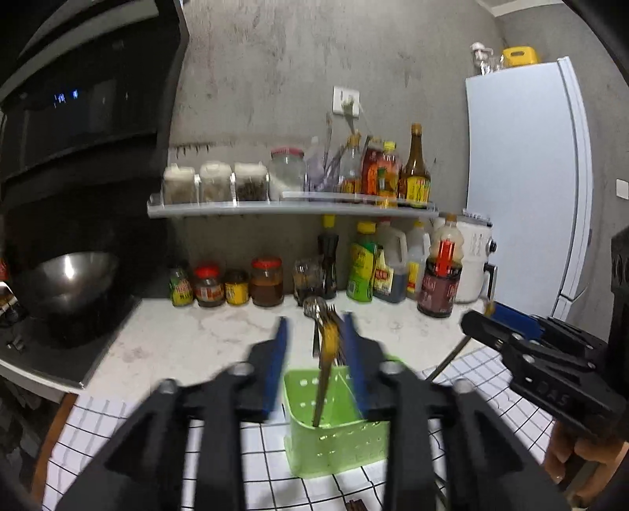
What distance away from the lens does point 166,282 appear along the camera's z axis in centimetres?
63.6

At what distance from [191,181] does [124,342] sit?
1.379 feet

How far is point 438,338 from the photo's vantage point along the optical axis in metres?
0.54

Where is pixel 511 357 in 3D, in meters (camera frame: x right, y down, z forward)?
(0.114, 0.053, 0.097)

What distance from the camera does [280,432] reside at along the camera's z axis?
0.28 m

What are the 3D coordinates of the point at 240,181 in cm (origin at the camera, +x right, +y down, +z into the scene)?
(-18.0, -20.4, 54.2)

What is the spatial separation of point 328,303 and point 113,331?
0.61 meters

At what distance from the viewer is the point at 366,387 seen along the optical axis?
0.243ft

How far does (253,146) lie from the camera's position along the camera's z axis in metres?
0.60

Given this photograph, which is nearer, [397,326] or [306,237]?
[397,326]

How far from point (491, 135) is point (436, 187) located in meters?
0.34

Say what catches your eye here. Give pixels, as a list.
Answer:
- gold-capped chopstick (328, 365)

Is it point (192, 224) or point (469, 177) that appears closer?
point (192, 224)

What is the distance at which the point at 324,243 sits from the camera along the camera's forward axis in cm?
69.6

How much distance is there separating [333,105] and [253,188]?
0.37m

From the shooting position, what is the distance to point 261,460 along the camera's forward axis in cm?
23.5

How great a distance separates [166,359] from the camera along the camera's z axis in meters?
0.40
